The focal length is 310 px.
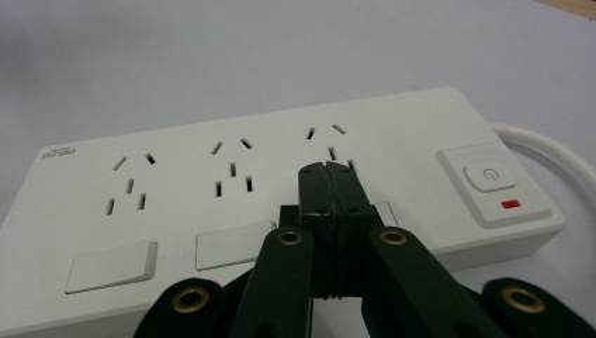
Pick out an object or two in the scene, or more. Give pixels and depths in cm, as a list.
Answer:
- power button [488, 173]: 12.1 cm
- strip [211, 162]: 13.4 cm

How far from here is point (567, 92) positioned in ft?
0.621

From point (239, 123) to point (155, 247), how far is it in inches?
2.68

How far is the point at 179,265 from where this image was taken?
10.5 cm

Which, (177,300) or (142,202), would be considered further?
(142,202)

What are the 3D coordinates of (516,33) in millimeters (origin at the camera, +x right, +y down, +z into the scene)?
(170, -105, 235)

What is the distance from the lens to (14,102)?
209 mm

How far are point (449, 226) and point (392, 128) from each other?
5.2 cm

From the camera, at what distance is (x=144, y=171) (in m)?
0.133

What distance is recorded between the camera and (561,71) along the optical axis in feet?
0.665

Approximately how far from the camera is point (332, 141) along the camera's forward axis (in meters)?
0.138

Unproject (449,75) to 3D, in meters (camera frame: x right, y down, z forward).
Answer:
(0.102, -0.063, 0.205)

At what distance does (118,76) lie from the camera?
0.223m

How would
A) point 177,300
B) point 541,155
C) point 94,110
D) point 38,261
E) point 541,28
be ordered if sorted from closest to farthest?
1. point 177,300
2. point 38,261
3. point 541,155
4. point 94,110
5. point 541,28

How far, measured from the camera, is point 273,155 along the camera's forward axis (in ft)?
0.442

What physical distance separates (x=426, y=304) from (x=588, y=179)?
0.143 meters

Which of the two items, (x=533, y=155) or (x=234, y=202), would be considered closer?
(x=234, y=202)

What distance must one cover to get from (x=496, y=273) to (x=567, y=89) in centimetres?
14.7
